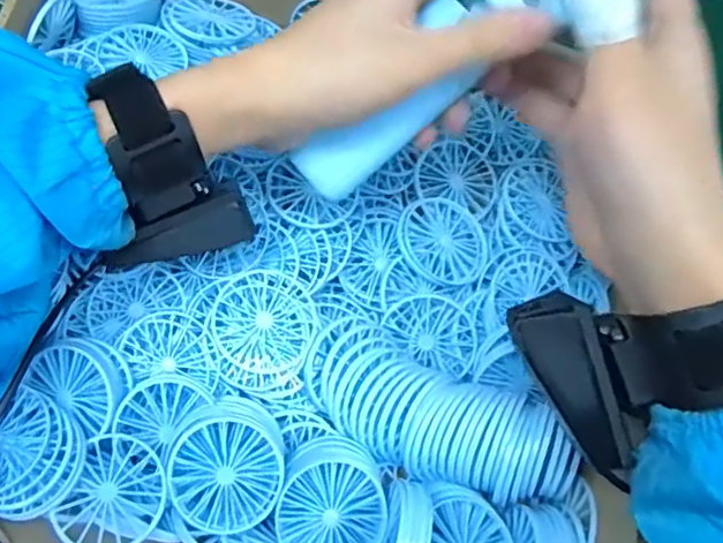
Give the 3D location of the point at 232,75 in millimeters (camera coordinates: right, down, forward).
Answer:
(-55, -81, 258)

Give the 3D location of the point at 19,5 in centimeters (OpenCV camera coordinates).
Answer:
(-17.8, -13.9, 30.3)

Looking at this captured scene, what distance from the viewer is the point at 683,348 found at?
25.8 centimetres

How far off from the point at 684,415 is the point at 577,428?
40 mm

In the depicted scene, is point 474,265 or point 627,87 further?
point 474,265

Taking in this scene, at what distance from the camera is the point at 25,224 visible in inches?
8.71

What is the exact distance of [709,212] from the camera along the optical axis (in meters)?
0.25

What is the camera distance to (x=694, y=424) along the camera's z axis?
26.3 cm

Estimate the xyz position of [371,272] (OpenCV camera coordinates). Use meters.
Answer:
(0.002, 0.000, 0.364)

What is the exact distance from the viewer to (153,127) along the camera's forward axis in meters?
0.24

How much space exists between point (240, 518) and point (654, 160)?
0.22 meters

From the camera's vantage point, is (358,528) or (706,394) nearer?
(706,394)

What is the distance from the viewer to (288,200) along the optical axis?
353 millimetres

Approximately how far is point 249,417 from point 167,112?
13.9 cm

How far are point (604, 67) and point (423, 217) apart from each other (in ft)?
0.47

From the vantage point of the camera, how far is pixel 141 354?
0.31 meters

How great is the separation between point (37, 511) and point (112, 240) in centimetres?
12.0

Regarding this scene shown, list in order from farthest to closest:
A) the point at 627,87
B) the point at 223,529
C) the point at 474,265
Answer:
the point at 474,265 → the point at 223,529 → the point at 627,87

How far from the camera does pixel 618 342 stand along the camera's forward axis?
279mm

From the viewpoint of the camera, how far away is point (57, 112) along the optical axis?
0.22 meters

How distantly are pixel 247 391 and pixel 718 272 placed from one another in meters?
0.20

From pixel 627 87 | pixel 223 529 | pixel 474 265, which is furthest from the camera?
pixel 474 265

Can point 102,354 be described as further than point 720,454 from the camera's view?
Yes
